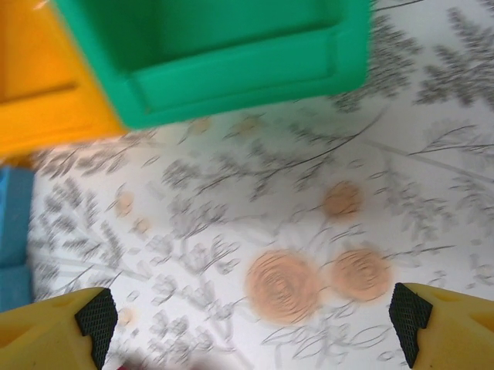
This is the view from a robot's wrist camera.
How far off is the green container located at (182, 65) from whoever took this picture? (in cm) Leave out the unit.

13.5

to reach the orange-yellow bin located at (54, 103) the gripper should move how much each direction in its frame
(in cm) Leave out the unit. Use signs: + is left and up and forward.

9.9, 4.5, 8.5

How far apart are the fingertips and the blue brick located at (16, 180)? (in cm) Leave out the unit.

18.4

the move, not forward, that aims the claw at the green container? (in cm) Leave out the unit. Use signs: + is left and up.

3.1, 6.3

